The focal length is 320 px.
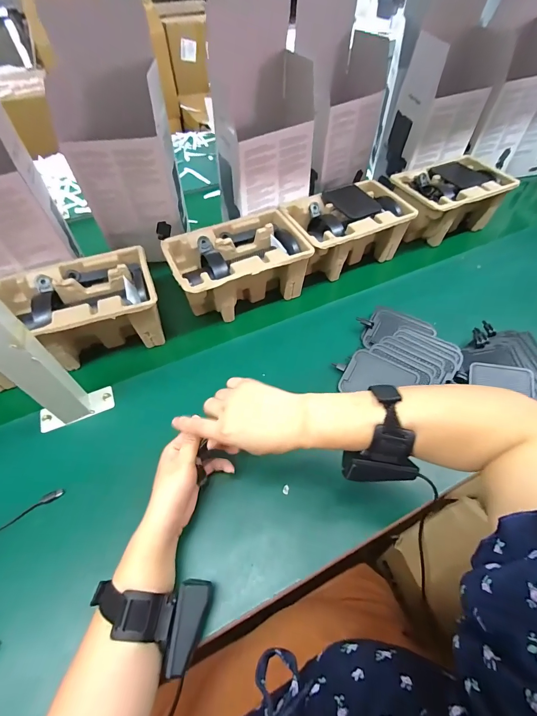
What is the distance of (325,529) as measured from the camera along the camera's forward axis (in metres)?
0.39

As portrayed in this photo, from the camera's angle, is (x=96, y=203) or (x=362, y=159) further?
(x=362, y=159)

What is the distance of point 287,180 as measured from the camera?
0.58 m

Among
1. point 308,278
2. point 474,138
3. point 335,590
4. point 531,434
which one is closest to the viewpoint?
point 531,434

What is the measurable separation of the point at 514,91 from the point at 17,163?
956 mm

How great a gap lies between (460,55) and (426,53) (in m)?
0.13

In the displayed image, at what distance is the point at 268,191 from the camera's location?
57.7cm

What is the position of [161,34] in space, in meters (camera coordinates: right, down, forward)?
(-0.484, -1.469, 1.452)

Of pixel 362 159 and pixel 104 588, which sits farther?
pixel 362 159

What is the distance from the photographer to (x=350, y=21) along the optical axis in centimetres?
60.0

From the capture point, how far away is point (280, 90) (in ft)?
1.90

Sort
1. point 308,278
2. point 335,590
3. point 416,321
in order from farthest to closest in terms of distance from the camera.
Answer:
1. point 308,278
2. point 416,321
3. point 335,590

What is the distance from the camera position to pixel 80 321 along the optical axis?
0.43 meters

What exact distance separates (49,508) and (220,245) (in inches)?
18.04

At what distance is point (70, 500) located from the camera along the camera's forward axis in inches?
17.28

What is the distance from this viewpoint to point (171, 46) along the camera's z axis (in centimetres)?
149.7

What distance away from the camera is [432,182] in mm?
682

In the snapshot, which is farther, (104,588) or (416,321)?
(416,321)

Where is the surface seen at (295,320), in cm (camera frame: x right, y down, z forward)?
(4.9, -7.0, 59.1)

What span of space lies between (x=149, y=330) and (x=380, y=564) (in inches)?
24.44

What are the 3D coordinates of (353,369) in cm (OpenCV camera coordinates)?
(13.0, 1.8, 48.8)

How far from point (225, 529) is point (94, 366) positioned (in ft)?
1.08

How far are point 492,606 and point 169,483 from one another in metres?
0.28
